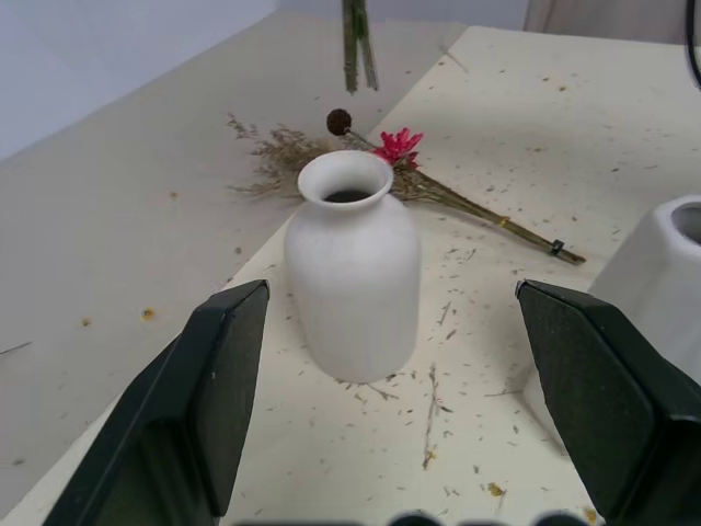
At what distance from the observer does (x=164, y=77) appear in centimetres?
66.8

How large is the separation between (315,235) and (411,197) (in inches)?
7.84

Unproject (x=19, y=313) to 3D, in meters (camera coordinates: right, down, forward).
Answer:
(-0.268, 0.037, 0.340)

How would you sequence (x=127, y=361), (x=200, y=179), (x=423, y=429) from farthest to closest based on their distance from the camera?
1. (x=200, y=179)
2. (x=127, y=361)
3. (x=423, y=429)

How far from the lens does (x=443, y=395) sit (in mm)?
266

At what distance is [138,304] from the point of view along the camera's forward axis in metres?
0.337

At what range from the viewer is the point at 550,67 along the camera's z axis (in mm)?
580

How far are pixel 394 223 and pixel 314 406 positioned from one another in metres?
0.130

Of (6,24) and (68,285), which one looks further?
(6,24)

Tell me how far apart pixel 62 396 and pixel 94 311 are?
72mm

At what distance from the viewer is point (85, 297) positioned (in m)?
0.346

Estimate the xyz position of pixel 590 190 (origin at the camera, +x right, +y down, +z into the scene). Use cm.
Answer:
(22.1, -7.1, 39.1)

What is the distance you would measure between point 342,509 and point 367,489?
1.7 centimetres

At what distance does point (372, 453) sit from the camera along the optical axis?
24.5 cm

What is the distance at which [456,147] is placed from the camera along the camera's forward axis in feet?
1.498

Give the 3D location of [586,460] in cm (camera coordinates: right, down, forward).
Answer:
(4.1, 3.4, 7.4)

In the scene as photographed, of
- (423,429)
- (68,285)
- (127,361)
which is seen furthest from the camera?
(68,285)

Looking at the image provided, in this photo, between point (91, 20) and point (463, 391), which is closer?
point (463, 391)

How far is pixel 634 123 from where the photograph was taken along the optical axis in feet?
1.528

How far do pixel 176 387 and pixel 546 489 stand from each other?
22.9cm

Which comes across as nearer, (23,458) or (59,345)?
(23,458)

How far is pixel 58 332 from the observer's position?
324 millimetres

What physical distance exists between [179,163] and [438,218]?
11.70 inches
